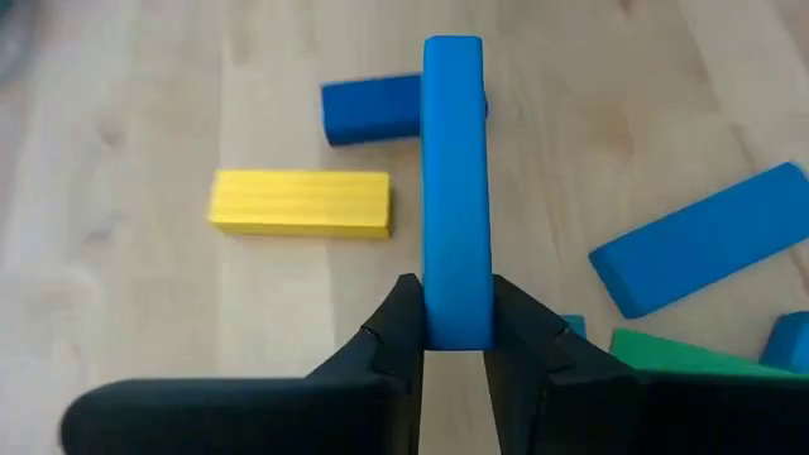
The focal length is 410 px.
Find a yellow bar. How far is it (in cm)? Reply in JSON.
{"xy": [273, 202], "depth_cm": 16.5}
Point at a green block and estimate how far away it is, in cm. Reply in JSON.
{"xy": [650, 353], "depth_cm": 14.9}
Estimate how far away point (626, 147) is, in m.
0.18
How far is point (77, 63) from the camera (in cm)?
20.6
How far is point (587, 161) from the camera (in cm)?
18.2
